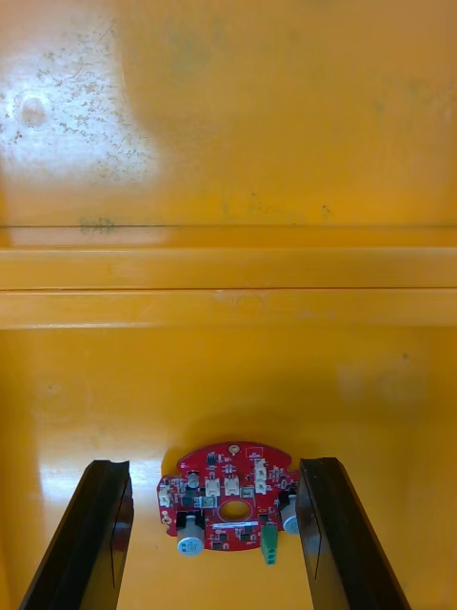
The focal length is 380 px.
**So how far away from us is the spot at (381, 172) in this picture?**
Around 7.6 inches.

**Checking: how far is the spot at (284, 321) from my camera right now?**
Around 5.5 inches.

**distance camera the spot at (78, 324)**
Around 5.5 inches.

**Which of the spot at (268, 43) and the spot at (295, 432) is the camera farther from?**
The spot at (295, 432).

